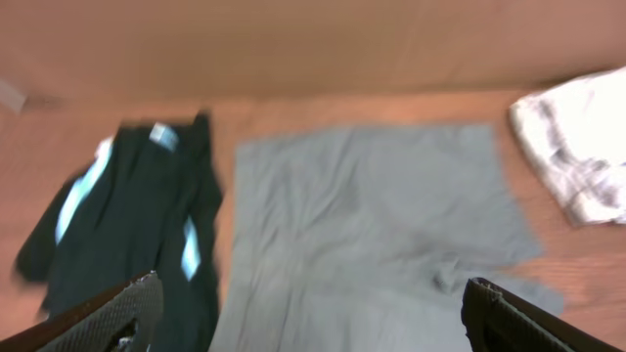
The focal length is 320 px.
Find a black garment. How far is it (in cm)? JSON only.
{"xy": [155, 187], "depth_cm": 55.2}
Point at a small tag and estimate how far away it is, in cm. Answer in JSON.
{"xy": [163, 137], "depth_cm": 60.6}
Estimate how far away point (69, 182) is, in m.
0.569
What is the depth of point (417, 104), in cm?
68.6
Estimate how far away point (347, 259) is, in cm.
54.9
